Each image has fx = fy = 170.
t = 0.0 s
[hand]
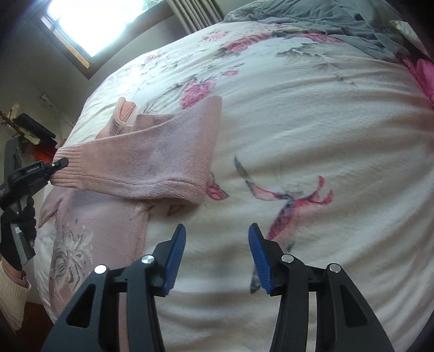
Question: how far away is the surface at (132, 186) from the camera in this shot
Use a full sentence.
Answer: The surface at (132, 186) sits 22.8 centimeters from the camera.

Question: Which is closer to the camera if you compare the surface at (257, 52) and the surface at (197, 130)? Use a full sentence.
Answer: Measured from the camera, the closer of the surface at (257, 52) and the surface at (197, 130) is the surface at (197, 130).

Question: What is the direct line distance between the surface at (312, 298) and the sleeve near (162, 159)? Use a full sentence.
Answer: The sleeve near (162, 159) lies at a distance from the surface at (312, 298) of about 23.9 centimeters.

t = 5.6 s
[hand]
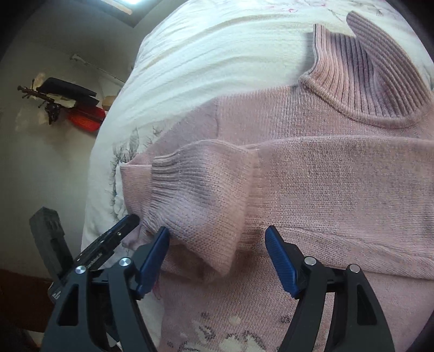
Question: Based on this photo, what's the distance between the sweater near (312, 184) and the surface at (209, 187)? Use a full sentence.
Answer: A string stretched from the sweater near (312, 184) to the surface at (209, 187) would measure 8.1 centimeters.

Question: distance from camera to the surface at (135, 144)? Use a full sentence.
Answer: The estimated depth of the surface at (135, 144) from the camera is 25.4 centimeters.

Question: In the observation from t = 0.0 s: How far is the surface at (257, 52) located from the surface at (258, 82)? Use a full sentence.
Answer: The straight-line distance between the surface at (257, 52) and the surface at (258, 82) is 13.6 centimeters.

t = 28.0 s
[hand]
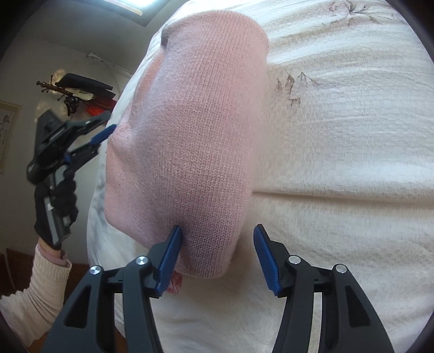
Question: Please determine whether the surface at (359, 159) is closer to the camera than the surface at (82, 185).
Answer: yep

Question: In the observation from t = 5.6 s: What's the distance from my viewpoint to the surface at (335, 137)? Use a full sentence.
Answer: The camera is separated from the surface at (335, 137) by 11.2 centimeters.

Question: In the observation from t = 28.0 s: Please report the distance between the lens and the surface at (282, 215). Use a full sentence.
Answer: The surface at (282, 215) has a depth from the camera of 12.0 centimeters.

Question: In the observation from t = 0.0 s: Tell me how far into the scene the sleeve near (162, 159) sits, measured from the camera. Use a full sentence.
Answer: The camera is separated from the sleeve near (162, 159) by 21.7 centimeters.

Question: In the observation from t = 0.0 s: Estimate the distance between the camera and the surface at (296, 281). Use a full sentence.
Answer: The range from the camera to the surface at (296, 281) is 5.8 centimeters.

